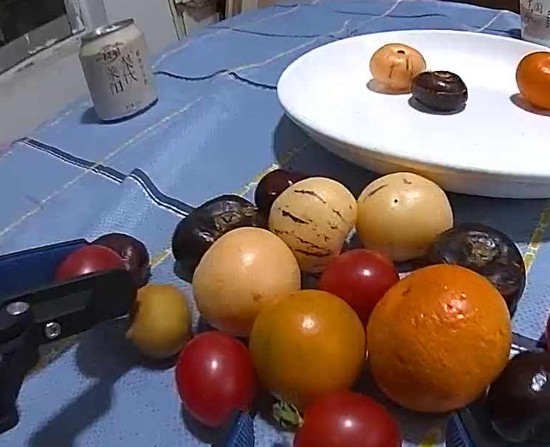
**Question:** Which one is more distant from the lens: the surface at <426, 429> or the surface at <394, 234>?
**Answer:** The surface at <394, 234>.

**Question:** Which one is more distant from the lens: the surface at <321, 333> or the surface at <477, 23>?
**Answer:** The surface at <477, 23>.

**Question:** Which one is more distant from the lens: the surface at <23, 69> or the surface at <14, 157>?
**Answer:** The surface at <23, 69>.

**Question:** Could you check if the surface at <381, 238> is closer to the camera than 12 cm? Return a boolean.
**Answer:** False

